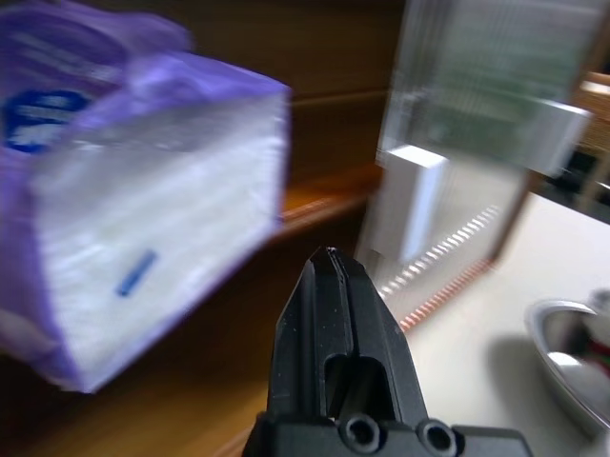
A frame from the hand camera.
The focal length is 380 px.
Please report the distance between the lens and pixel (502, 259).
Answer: ~43.2 cm
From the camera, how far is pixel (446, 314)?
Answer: ~35.7 cm
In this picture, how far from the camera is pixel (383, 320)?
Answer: ~7.8 cm
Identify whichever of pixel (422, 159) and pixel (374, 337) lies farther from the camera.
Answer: pixel (422, 159)
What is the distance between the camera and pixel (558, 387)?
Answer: ~26.8 cm
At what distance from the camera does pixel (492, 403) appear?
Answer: ~28.5 cm
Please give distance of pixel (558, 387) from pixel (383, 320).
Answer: ~27.1 cm
